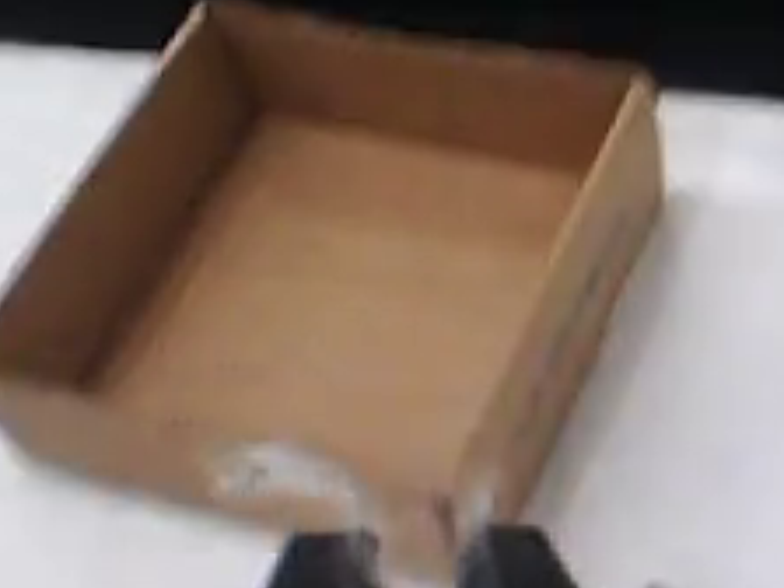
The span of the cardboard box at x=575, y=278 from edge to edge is 0.16m.
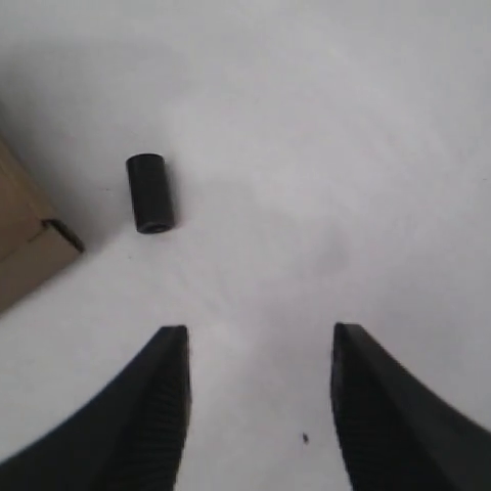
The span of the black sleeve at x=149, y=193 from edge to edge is 0.02m.
